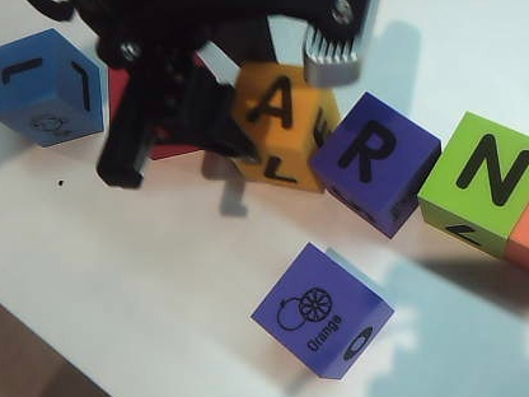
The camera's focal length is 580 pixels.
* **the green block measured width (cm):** 5.0
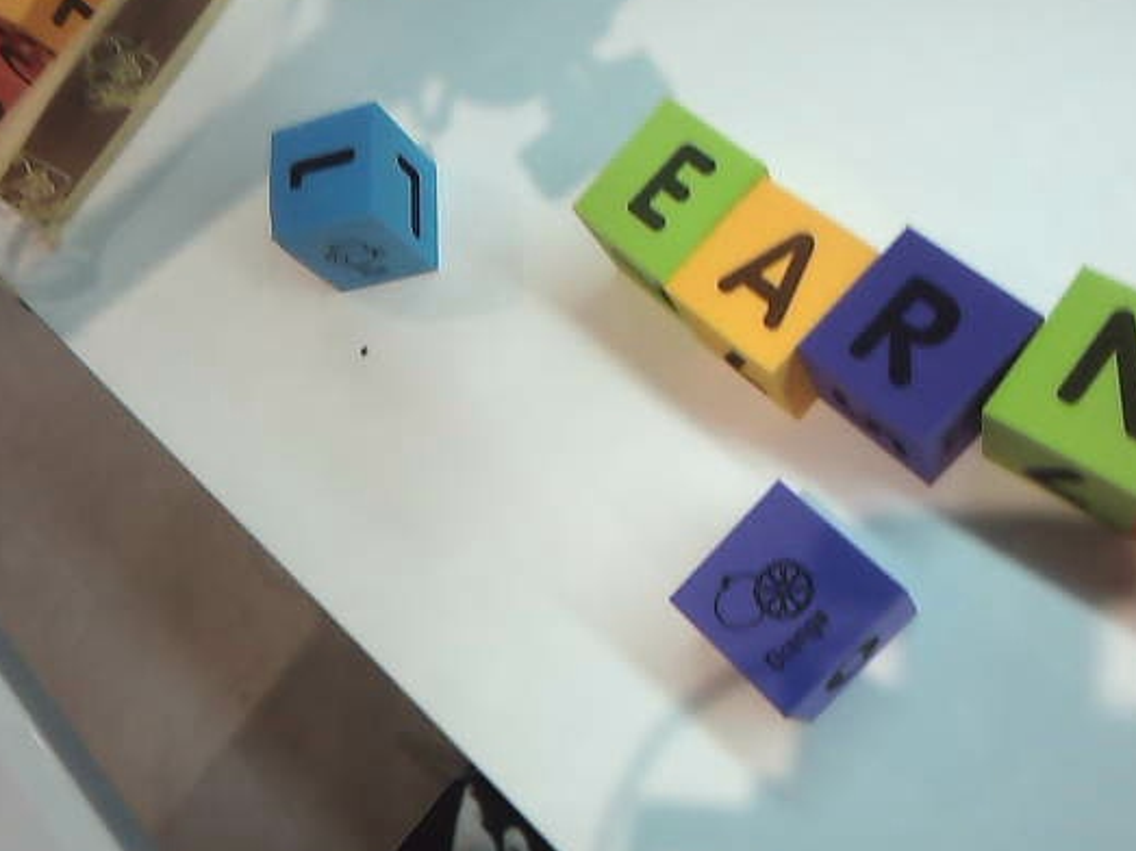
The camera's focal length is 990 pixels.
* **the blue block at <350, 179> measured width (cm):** 7.1
